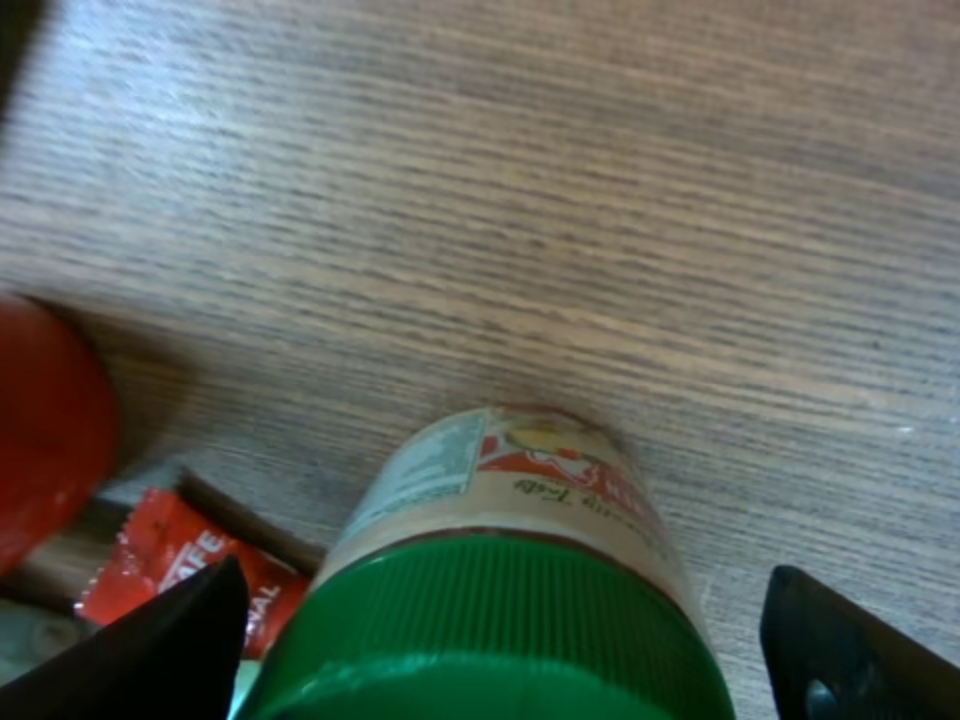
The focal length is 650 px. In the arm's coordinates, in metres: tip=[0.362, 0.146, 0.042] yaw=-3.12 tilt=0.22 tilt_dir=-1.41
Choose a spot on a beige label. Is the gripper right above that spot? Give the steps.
Beige label: at (511, 481)
Where the gripper would land: (511, 466)
Offset right in the picture ≈ 0.000 m
Offset up in the picture ≈ 0.016 m (as if seen from straight overhead; perspective puts the point's pixel below the landing spot)
Picture right, in the arm's axes = (cos(yaw), sin(yaw)) = (cos(-3.12), sin(-3.12)) = (-1.000, -0.022)
Picture up, in the arm's axes = (-sin(yaw), cos(yaw)) = (0.022, -1.000)
Move = offset right · picture right + offset up · picture up = 0.000 · (-1.000, -0.022) + 0.016 · (0.022, -1.000) = (0.000, -0.016) m
Target = tip + move = (0.362, 0.146) + (0.000, -0.016) = (0.362, 0.130) m
Distance to move = √(0.000² + (-0.016)²) = 0.016 m
Lined up (within 0.02 m)? 0.016 < 0.02, so yes
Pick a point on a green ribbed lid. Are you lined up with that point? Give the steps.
Green ribbed lid: at (493, 641)
Where the gripper would land: (511, 466)
Offset right in the picture ≈ 0.000 m
Offset up in the picture ≈ 0.013 m (as if seen from straight overhead; perspective puts the point's pixel below the landing spot)
Picture right, in the arm's axes = (cos(yaw), sin(yaw)) = (cos(-3.12), sin(-3.12)) = (-1.000, -0.022)
Picture up, in the arm's axes = (-sin(yaw), cos(yaw)) = (0.022, -1.000)
Move = offset right · picture right + offset up · picture up = 0.000 · (-1.000, -0.022) + 0.013 · (0.022, -1.000) = (0.000, -0.013) m
Target = tip + move = (0.362, 0.146) + (0.000, -0.013) = (0.362, 0.133) m
Distance to move = √(0.000² + (-0.013)²) = 0.013 m
Lined up (within 0.02 m)? 0.013 < 0.02, so yes
